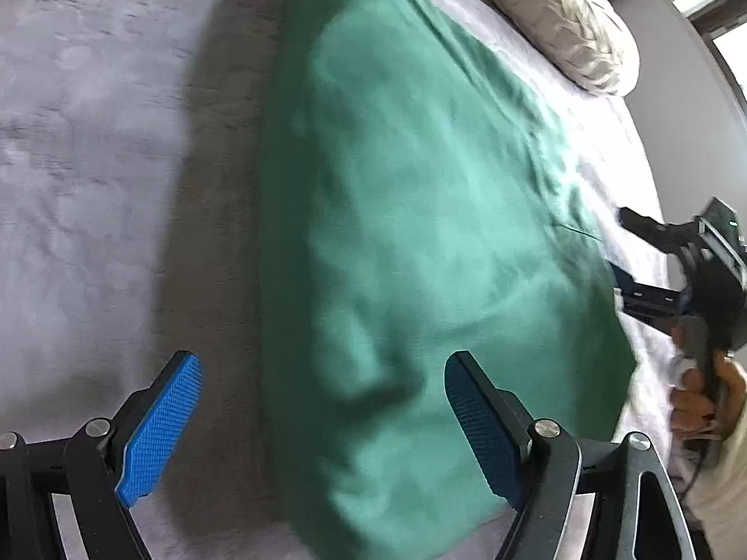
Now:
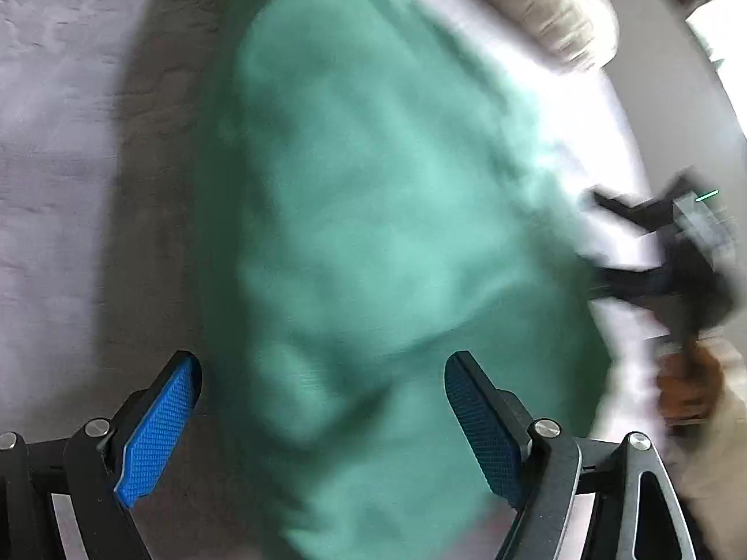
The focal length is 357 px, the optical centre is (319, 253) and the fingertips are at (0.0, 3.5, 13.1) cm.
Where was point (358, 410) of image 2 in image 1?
[406, 379]
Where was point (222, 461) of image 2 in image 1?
[262, 431]
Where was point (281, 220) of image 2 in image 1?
[346, 206]
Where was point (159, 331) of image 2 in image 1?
[215, 302]
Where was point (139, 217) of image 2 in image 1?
[204, 197]
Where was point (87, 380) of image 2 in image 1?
[141, 345]
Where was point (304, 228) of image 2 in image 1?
[366, 214]
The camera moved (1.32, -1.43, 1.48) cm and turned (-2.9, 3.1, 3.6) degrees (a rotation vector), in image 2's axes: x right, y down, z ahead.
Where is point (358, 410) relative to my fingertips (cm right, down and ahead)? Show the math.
Same point in image 1: (406, 379)
Lens distortion: small
Corrected for the turn = (406, 379) rotated by (2.9, -3.1, -3.6) degrees = (392, 353)
Disparity in y = 353 - 410 = -57 px
Pixels from centre = 353 - 253 = 100 px
Depth = (focal length * move down - pixels from centre * move ahead) / disparity = (357 * (-1.43) - 100 * 1.48) / (-57) = (-510.51 - 148) / (-57) = -658.51 / (-57) = 11.6 cm
Right of the camera ~ 1.3 cm
Down from the camera ~ 5.5 cm
From the fingertips = (right, down, depth) - fingertips = (1.3, 5.5, 11.6) - (0.0, 3.5, 13.1) = (1.3, 2.0, -1.5) cm
Between the fingers? maybe
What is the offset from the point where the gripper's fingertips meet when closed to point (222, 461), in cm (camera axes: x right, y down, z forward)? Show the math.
Same point in image 1: (262, 431)
Lens distortion: too large to triangulate
Depth ~ 12.9 cm
Right of the camera ~ -4.1 cm
Down from the camera ~ 8.8 cm
From the fingertips = (right, down, depth) - fingertips = (-4.1, 8.8, 12.9) - (0.0, 3.5, 13.1) = (-4.1, 5.3, -0.2) cm
Between the fingers? no
